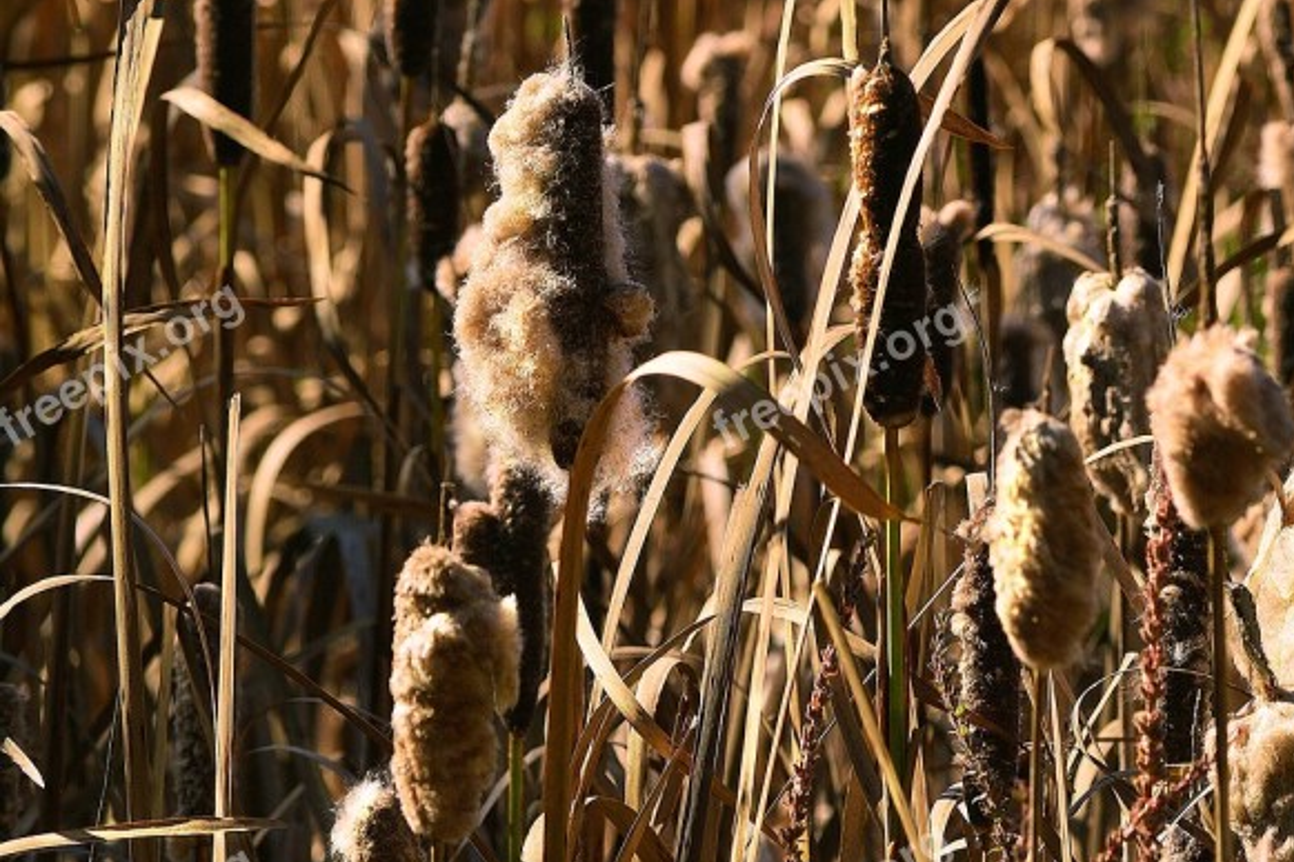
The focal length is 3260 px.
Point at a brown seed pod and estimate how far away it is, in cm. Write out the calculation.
Location: (554, 287)
Opposite edges: (545, 74), (559, 465)
Size in the image = √((559 − 545)² + (465 − 74)²) = 391 px
True size ≈ 14.8 cm
Distance from the camera = focal length × true size / size in the image = 3260 × 14.8 / 391 = 123.4 cm
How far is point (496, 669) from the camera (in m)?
1.088
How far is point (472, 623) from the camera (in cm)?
108.1
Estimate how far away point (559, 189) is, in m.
1.224
